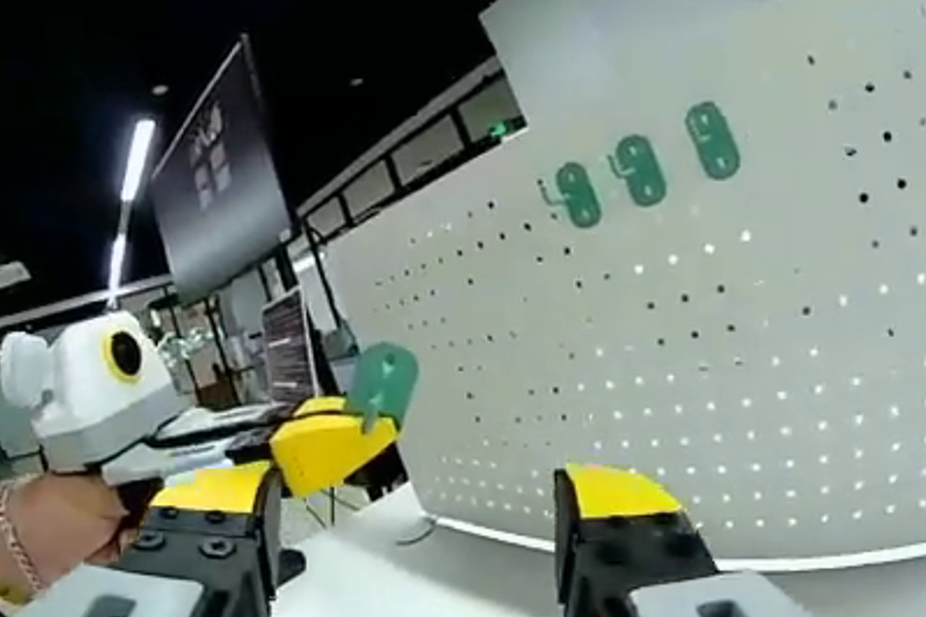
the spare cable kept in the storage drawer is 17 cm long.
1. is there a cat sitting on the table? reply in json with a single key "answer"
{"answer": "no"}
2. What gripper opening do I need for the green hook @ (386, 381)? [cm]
about 2.5 cm
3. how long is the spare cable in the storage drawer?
The spare cable is 17 cm long.
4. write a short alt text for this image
A wrist-camera view of a yellow-tipped gripper facing a white pegboard with green hooks, while another gripper at the left holds a green piece.
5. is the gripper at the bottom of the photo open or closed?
The gripper is open, with a wide gap between its two yellow-tipped fingers.
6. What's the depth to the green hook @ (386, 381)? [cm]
about 18.6 cm
